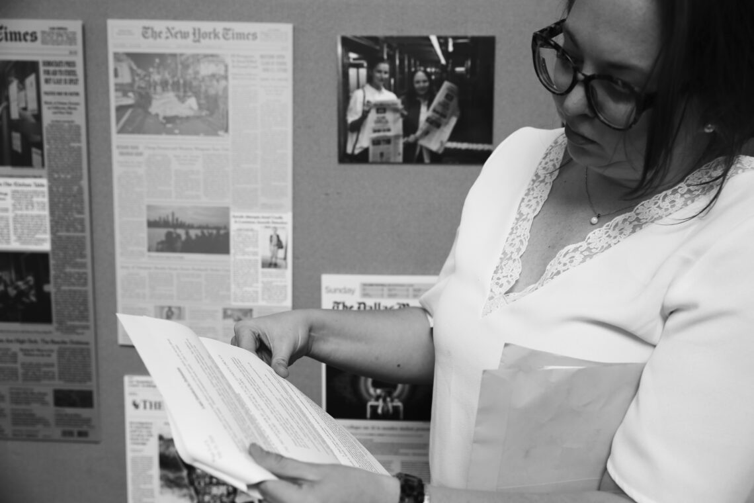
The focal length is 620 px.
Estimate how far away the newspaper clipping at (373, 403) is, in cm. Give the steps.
Endpoints: (396, 275), (389, 472)
Physical span ≈ 31.5 cm
Span in the image = √((396 - 389)² + (472 - 275)²) = 197 px
Distance = focal length · physical span / span in the image = 620 · 31.5 / 197 = 99.1 cm
